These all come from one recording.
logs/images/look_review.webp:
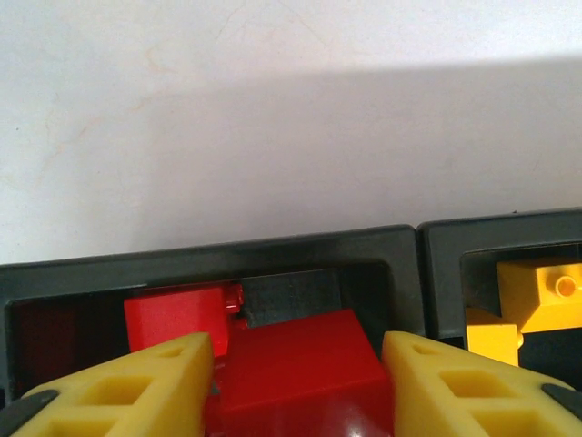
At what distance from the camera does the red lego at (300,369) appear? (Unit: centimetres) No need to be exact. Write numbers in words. eight centimetres
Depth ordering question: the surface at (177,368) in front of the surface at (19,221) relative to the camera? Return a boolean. true
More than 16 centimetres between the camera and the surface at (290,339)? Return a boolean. false
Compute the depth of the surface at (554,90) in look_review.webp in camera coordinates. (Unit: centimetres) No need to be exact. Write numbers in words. eighteen centimetres
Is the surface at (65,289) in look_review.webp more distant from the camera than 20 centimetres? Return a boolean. false
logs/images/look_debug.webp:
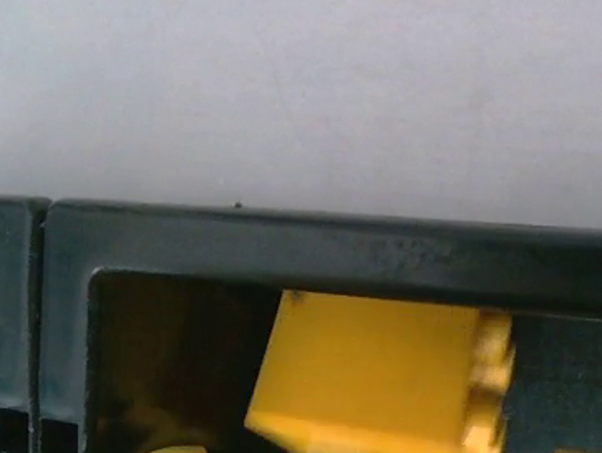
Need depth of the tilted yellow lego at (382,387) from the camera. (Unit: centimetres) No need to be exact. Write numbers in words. eleven centimetres
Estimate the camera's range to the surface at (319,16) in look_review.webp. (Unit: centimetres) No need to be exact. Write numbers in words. seventeen centimetres
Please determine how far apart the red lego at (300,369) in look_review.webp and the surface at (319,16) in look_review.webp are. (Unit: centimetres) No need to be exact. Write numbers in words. sixteen centimetres
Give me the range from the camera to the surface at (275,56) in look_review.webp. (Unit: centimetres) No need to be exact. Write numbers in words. seventeen centimetres
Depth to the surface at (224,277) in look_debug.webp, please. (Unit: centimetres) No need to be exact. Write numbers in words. nine centimetres
